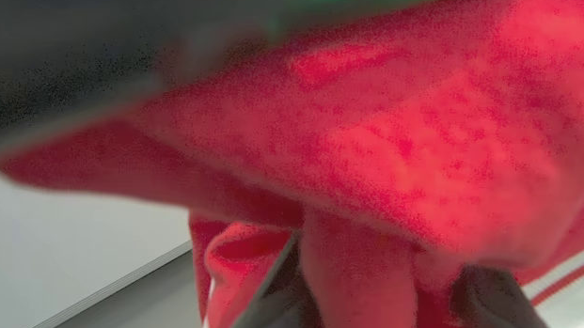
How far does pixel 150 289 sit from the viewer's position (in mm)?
755

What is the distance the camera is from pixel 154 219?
26.80 inches

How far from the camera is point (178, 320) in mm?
695

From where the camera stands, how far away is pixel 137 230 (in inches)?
26.36

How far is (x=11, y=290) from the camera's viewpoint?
23.04 inches

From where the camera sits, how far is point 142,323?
0.696 meters

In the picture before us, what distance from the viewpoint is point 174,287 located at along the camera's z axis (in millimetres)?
754

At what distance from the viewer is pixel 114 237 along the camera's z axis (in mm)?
651
